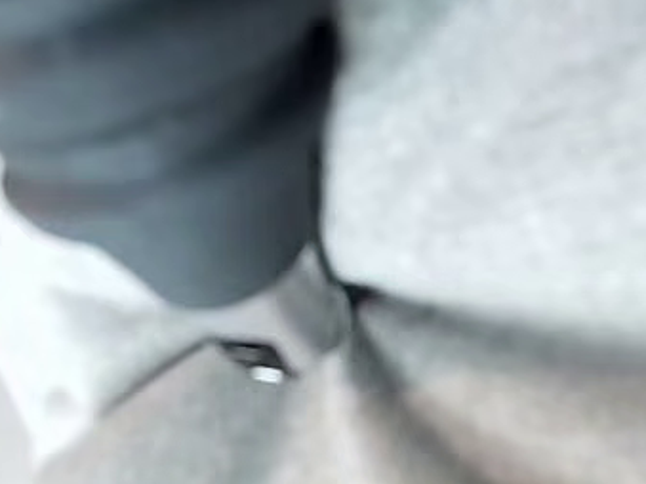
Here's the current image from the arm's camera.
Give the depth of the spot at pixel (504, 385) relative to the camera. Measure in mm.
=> 79 millimeters
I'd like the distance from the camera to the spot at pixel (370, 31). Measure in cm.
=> 7.2 centimeters
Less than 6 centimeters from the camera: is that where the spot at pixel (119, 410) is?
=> No
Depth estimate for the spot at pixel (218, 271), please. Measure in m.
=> 0.074 meters
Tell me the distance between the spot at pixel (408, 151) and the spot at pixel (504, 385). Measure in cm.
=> 3.5 centimeters
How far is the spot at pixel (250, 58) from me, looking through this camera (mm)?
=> 60 millimeters
